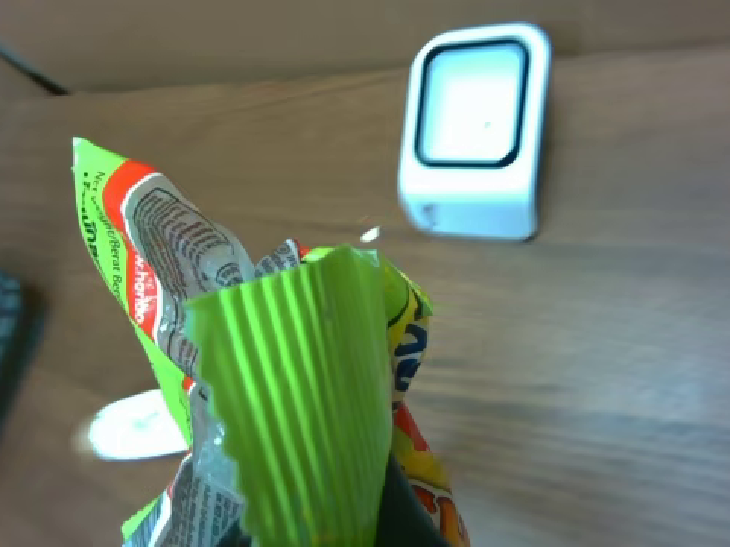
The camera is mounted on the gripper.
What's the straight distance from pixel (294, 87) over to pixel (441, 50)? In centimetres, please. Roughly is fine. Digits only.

22

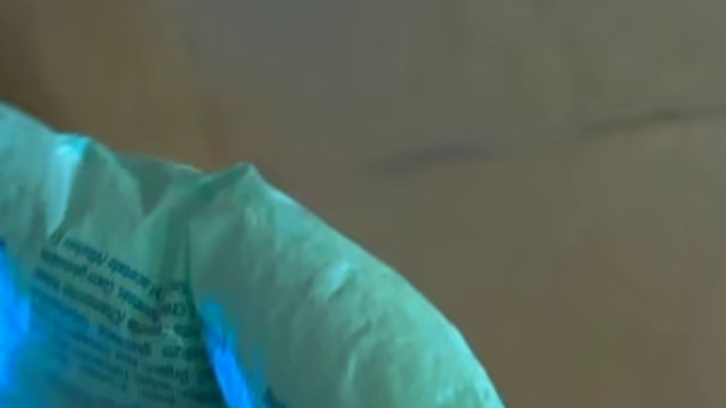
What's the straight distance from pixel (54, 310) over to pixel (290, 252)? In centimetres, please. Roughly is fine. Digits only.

3

